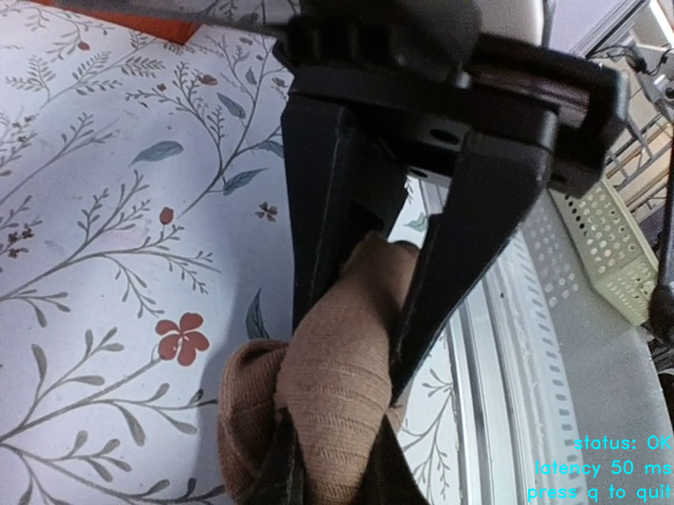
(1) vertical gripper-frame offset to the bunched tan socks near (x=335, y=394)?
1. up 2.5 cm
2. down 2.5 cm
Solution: 1
